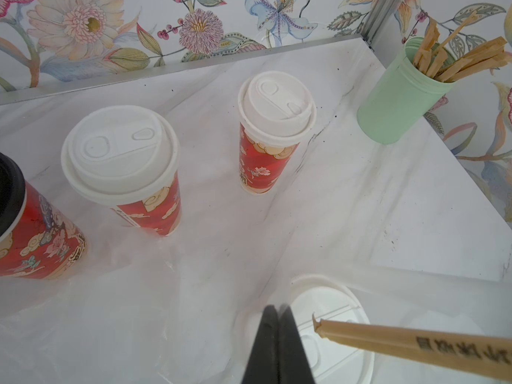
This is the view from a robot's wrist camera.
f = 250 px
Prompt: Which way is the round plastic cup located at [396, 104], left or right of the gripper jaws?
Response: Right

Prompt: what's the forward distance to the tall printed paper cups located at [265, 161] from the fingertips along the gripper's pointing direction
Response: 21.1 centimeters

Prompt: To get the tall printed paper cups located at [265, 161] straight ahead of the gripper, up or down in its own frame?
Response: Down

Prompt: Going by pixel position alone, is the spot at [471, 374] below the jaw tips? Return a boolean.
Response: True

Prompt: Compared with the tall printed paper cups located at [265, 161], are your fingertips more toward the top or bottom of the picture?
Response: Bottom

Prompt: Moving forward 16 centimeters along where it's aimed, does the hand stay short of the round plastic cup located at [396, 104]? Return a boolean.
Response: True

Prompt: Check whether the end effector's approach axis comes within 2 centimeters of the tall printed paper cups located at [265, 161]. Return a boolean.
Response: False

